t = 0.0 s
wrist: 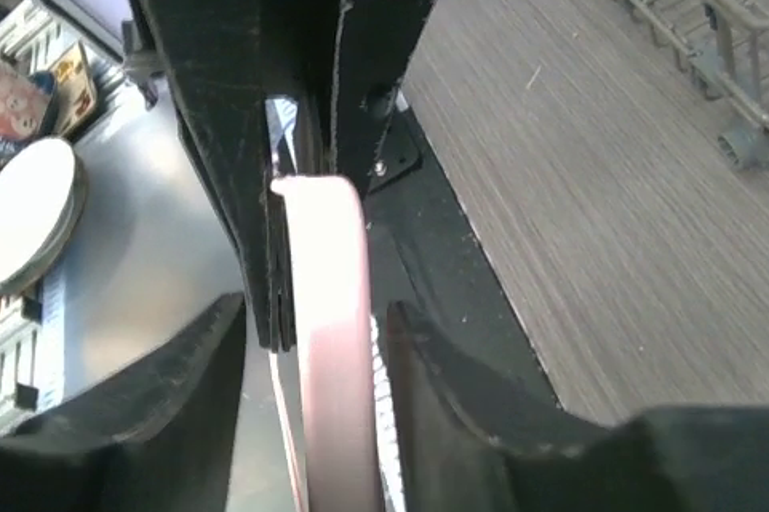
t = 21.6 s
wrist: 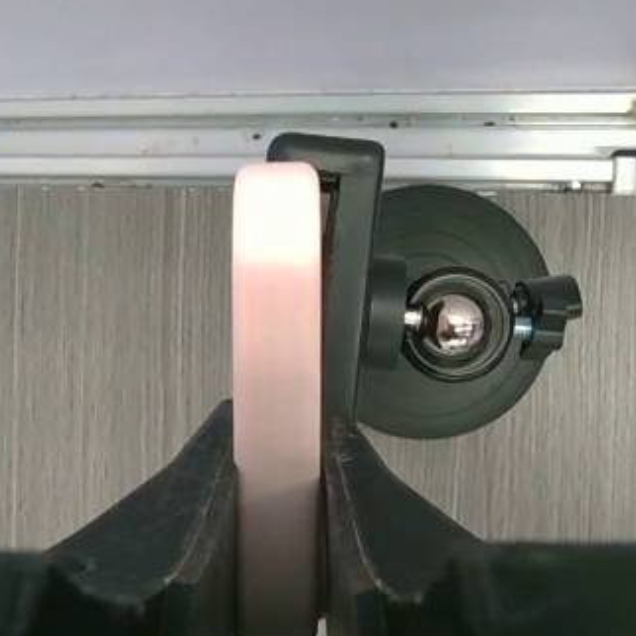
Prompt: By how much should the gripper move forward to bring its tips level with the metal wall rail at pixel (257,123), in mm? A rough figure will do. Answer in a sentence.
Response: The approach depth from the fingertips to the metal wall rail at pixel (257,123) is about 260 mm.

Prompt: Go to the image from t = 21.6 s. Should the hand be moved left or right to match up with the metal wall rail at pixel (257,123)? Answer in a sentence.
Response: In the photo, the metal wall rail at pixel (257,123) is found to the left of the gripper.

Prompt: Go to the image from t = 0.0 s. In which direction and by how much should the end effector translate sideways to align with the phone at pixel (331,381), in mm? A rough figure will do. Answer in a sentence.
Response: The sideways correction needed to align the end effector with the phone at pixel (331,381) is 4 mm right.

